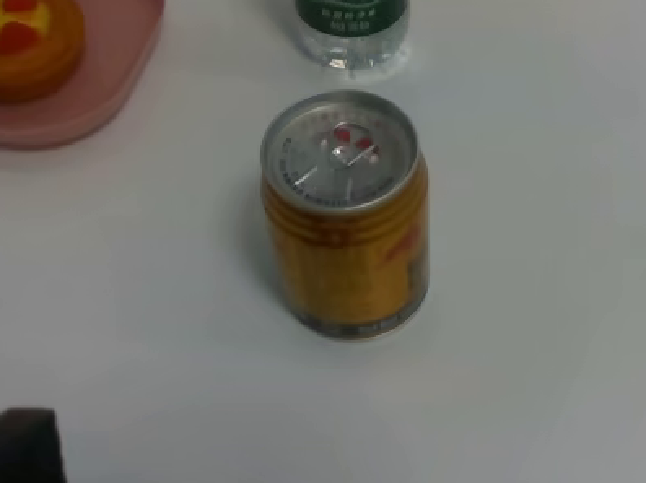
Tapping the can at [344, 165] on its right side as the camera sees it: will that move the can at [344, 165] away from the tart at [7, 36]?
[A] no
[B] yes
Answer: A
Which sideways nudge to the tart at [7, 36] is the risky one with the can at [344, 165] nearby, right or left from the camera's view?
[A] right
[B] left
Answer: A
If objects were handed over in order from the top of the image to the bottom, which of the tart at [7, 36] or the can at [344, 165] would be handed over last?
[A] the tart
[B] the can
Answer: B
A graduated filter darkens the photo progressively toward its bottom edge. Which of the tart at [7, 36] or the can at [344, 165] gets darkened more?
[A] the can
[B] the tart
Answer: A
